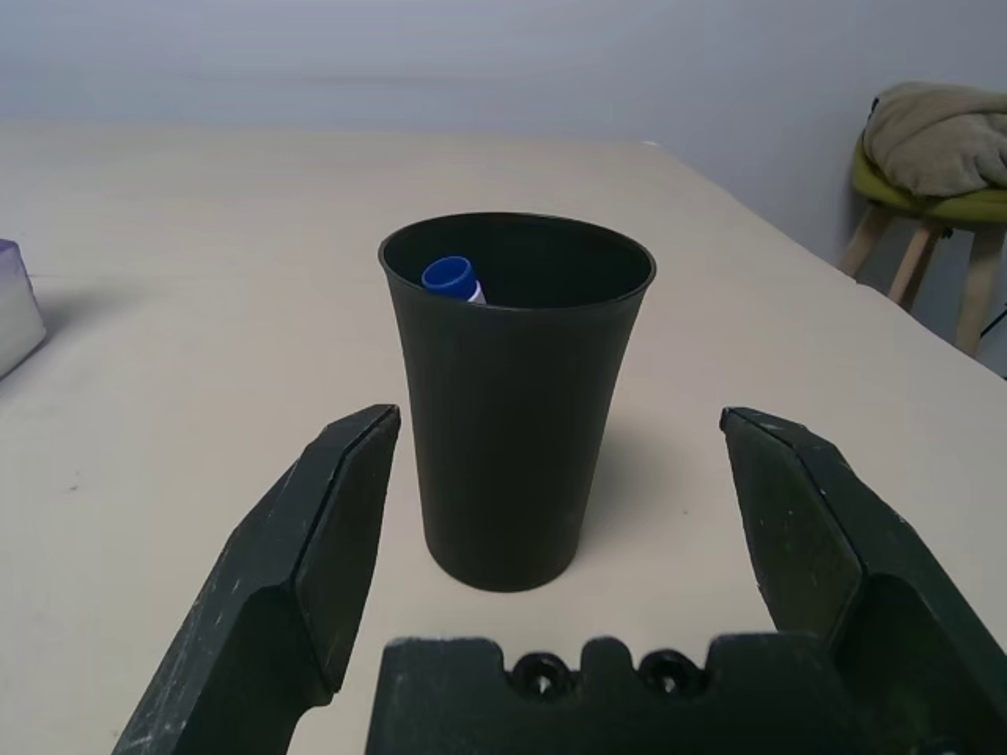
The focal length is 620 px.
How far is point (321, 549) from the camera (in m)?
0.087
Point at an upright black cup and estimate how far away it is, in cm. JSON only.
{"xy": [516, 409], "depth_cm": 17.6}
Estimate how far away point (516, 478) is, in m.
0.193
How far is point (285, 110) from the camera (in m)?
1.297
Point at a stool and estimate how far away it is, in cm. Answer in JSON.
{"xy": [932, 203], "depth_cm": 126.6}
